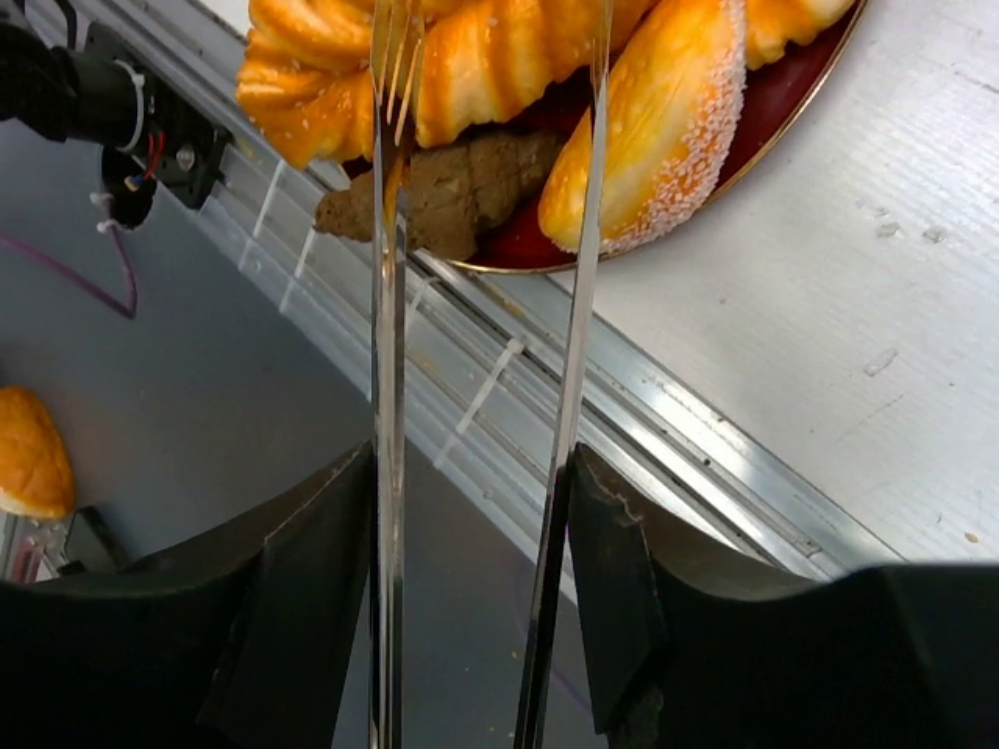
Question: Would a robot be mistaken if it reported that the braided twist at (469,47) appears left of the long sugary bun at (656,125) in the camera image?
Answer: no

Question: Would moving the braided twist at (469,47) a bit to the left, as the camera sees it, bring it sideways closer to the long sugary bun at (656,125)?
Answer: no

